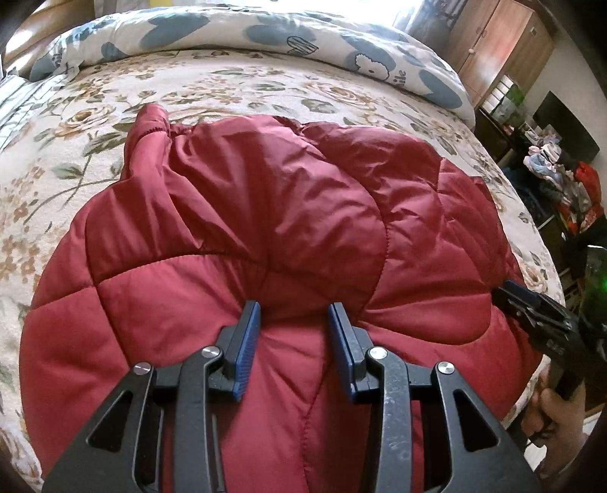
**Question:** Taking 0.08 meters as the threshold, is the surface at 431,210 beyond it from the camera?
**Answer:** Yes.

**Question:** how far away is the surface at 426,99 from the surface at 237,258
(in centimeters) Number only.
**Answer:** 110.3

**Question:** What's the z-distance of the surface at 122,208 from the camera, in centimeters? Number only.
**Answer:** 10.5

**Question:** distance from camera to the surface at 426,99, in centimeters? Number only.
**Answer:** 74.8

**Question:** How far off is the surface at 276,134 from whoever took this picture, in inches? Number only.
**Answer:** 5.7

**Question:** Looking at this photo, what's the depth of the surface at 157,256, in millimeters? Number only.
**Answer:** 105

